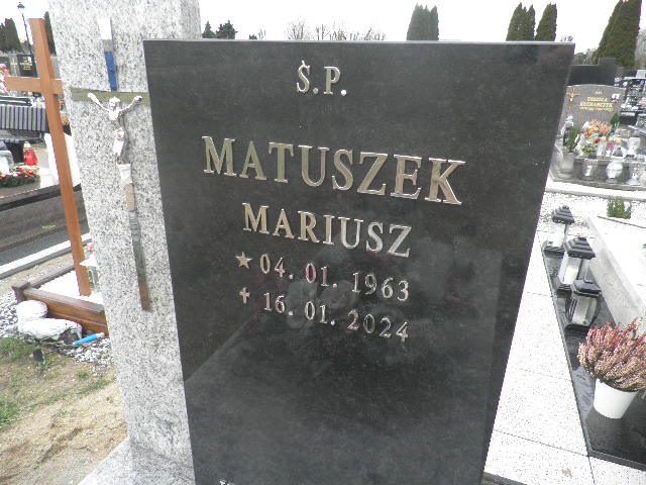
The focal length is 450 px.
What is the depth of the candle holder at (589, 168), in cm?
505.5
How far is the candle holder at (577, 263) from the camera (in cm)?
260.9
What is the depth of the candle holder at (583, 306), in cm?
227.6
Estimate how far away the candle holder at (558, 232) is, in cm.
319.7
